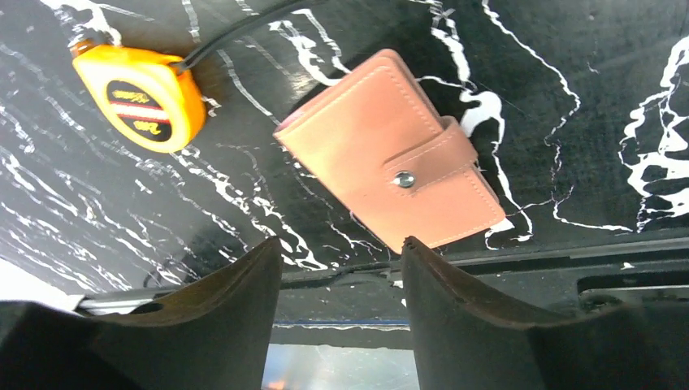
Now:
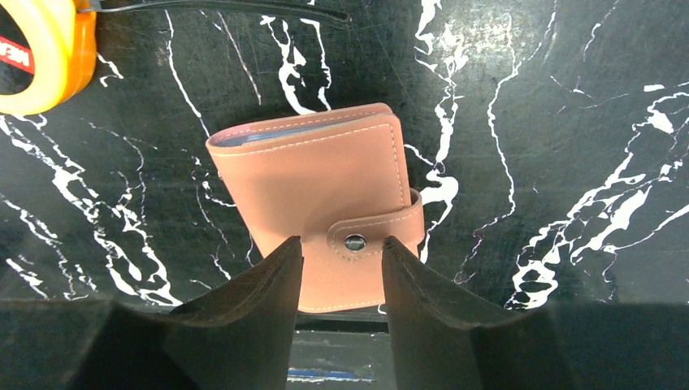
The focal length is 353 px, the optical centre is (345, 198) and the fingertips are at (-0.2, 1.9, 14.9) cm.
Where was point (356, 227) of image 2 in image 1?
[400, 165]
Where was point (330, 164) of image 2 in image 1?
[353, 118]
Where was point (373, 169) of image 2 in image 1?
[391, 109]
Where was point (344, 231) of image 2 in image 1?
[392, 172]
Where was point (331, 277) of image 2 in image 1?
[404, 217]
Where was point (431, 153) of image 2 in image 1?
[453, 75]
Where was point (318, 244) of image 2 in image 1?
[378, 188]
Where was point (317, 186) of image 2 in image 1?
[355, 138]
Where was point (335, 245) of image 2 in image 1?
[391, 186]
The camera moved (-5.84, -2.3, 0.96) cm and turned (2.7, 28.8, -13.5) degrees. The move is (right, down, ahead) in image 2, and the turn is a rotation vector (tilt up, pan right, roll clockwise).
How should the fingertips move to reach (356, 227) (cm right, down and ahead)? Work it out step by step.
Same point in image 1: (400, 165)
Lens distortion: small
Corrected for the turn = (400, 165) rotated by (-2.7, -28.8, 13.5) degrees = (223, 173)
Parallax in x = 223 - 356 = -133 px
Pixels from centre = 223 - 345 = -122 px
Depth = (focal length * move right - pixels from centre * move ahead) / parallax = (353 * (-5.84) - (-122) * 0.96) / (-133) = (-2061.52 - (-117.12)) / (-133) = -1944.4 / (-133) = 14.6 cm
Right of the camera = (x - centre x) * depth / focal length = (356 - 345) * 14.6 / 353 = 0.5 cm
Down from the camera = (y - centre y) * depth / focal length = (227 - 198) * 14.6 / 353 = 1.2 cm
From the fingertips = (right, down, depth) - fingertips = (0.5, 1.2, 14.6) - (-0.2, 1.9, 14.9) = (0.7, -0.7, -0.3) cm
Would the fingertips close on that exact spot? yes
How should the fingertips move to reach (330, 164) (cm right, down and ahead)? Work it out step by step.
Same point in image 1: (353, 118)
Lens distortion: small
Corrected for the turn = (353, 118) rotated by (-2.7, -28.8, 13.5) degrees = (184, 110)
Parallax in x = 184 - 330 = -146 px
Pixels from centre = 184 - 345 = -161 px
Depth = (focal length * move right - pixels from centre * move ahead) / parallax = (353 * (-5.84) - (-161) * 0.96) / (-146) = (-2061.52 - (-154.56)) / (-146) = -1906.96 / (-146) = 13.1 cm
Right of the camera = (x - centre x) * depth / focal length = (330 - 345) * 13.1 / 353 = -0.6 cm
Down from the camera = (y - centre y) * depth / focal length = (164 - 198) * 13.1 / 353 = -1.3 cm
From the fingertips = (right, down, depth) - fingertips = (-0.6, -1.3, 13.1) - (-0.2, 1.9, 14.9) = (-0.4, -3.2, -1.8) cm
Would the fingertips close on that exact spot? no
